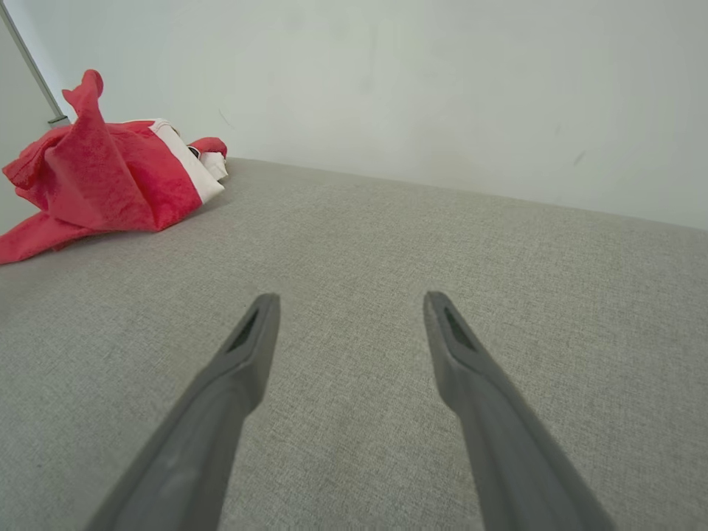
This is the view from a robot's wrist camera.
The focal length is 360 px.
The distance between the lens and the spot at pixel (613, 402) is 0.167 m.
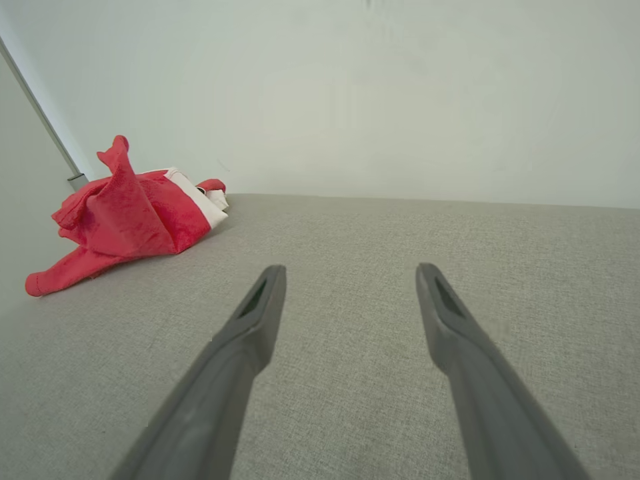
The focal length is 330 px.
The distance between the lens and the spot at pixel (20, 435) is 0.267 m.
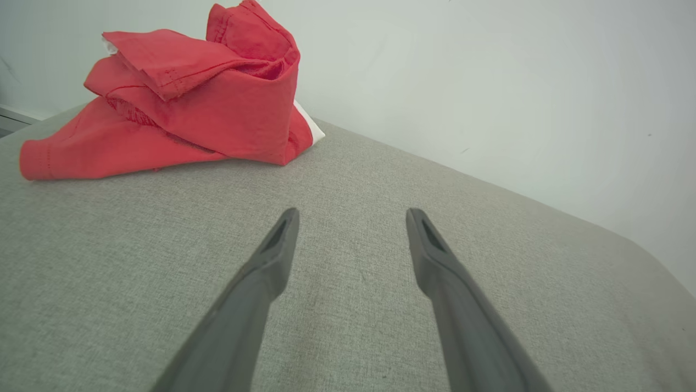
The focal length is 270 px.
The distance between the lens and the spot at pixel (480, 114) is 0.550 m.
